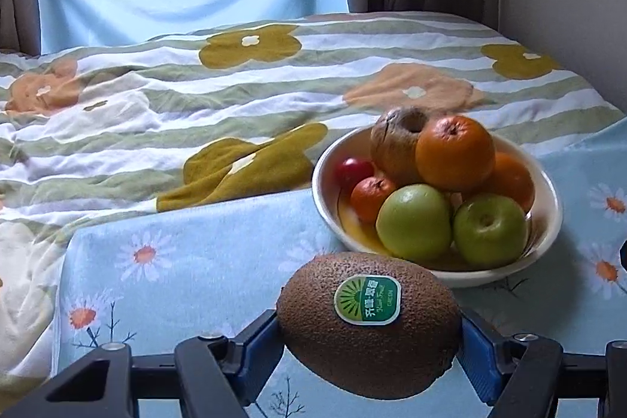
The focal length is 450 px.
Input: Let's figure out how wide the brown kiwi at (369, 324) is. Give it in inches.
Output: roughly 2.2in
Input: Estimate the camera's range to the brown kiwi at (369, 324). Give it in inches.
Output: Close to 4.9in.
